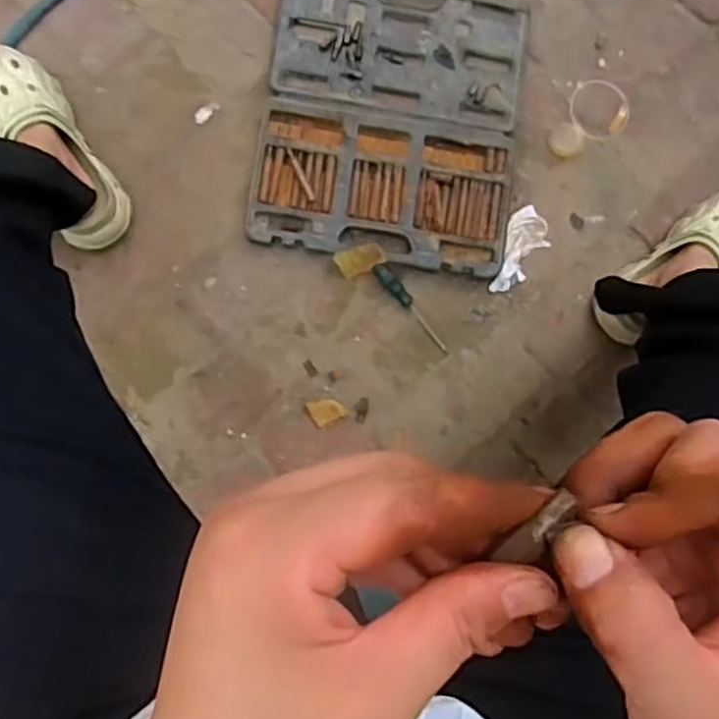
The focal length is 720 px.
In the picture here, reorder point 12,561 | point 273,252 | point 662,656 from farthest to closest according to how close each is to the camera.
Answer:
point 273,252
point 12,561
point 662,656

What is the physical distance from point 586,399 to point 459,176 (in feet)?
1.10

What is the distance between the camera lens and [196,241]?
0.94 metres

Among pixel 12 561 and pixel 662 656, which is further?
pixel 12 561

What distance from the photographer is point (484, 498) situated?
191 millimetres

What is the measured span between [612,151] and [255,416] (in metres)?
0.60

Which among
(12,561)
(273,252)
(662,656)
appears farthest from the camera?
(273,252)

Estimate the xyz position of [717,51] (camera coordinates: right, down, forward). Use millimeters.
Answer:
(509, -438, 1019)

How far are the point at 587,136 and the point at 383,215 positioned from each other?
0.31 meters

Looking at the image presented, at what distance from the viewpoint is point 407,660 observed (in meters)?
0.18

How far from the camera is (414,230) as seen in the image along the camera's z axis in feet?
3.05

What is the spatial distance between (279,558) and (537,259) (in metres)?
0.87

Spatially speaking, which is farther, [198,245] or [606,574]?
[198,245]

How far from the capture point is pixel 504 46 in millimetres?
965

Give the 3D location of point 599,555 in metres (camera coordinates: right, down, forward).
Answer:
(0.061, 0.050, 0.186)

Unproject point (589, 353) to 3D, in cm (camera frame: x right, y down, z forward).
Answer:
(30.5, -0.9, 95.9)

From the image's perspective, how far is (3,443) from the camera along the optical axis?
49.5 centimetres

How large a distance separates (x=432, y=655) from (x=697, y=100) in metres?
1.03

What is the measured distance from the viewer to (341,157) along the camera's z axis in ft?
3.05

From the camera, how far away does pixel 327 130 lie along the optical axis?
93.3 cm

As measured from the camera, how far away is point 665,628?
176 millimetres

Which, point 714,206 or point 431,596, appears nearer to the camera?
point 431,596

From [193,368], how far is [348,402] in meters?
0.20
